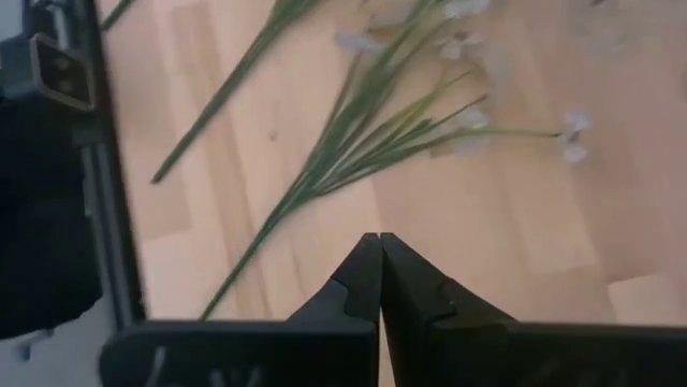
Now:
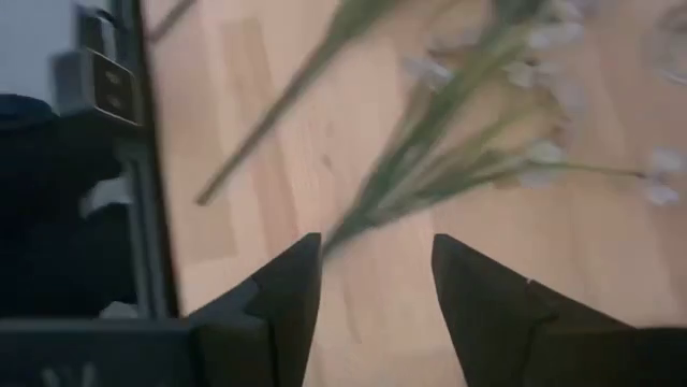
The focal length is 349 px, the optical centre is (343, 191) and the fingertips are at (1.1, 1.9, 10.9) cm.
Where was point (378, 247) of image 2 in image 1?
[323, 214]
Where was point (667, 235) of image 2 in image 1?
[582, 191]
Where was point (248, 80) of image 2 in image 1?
[197, 62]
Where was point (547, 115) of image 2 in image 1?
[476, 84]
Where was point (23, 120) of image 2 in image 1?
out of view
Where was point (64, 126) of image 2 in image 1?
[14, 110]
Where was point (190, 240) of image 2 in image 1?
[147, 218]
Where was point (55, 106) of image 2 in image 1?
[3, 88]
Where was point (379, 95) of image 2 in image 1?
[320, 71]
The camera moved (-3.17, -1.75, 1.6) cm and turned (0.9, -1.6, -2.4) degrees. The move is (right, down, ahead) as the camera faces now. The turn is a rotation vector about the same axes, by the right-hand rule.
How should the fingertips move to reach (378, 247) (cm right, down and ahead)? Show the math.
In image 1: (323, 214)
Lens distortion: small
Corrected for the turn = (323, 214) rotated by (-0.9, 1.6, 2.4) degrees = (332, 219)
Disparity in x = 332 − 378 = -46 px
Pixels from centre = 332 − 343 = -11 px
Depth = (focal length × move right − pixels from centre × move ahead) / disparity = (349 × (-3.17) − (-11) × 1.6) / (-46) = (-1106.33 − (-17.6)) / (-46) = -1088.73 / (-46) = 23.7 cm
Right of the camera = (x − centre x) × depth / focal length = (378 − 343) × 23.7 / 349 = 2.4 cm
Down from the camera = (y − centre y) × depth / focal length = (247 − 191) × 23.7 / 349 = 3.8 cm
From the fingertips = (right, down, depth) − fingertips = (2.4, 3.8, 23.7) − (1.1, 1.9, 10.9) = (1.3, 1.9, 12.8) cm
Between the fingers? no
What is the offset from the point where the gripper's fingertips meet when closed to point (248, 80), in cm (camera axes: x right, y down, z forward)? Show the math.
In image 1: (197, 62)
Lens distortion: small
Corrected for the turn = (197, 62) rotated by (-0.9, 1.6, 2.4) degrees = (214, 64)
Disparity in x = 214 − 248 = -34 px
Pixels from centre = 214 − 343 = -129 px
Depth = (focal length × move right − pixels from centre × move ahead) / disparity = (349 × (-3.17) − (-129) × 1.6) / (-34) = (-1106.33 − (-206.4)) / (-34) = -899.93 / (-34) = 26.5 cm
Right of the camera = (x − centre x) × depth / focal length = (248 − 343) × 26.5 / 349 = -7.2 cm
Down from the camera = (y − centre y) × depth / focal length = (80 − 191) × 26.5 / 349 = -8.4 cm
From the fingertips = (right, down, depth) − fingertips = (-7.2, -8.4, 26.5) − (1.1, 1.9, 10.9) = (-8.3, -10.3, 15.6) cm
Between the fingers? no
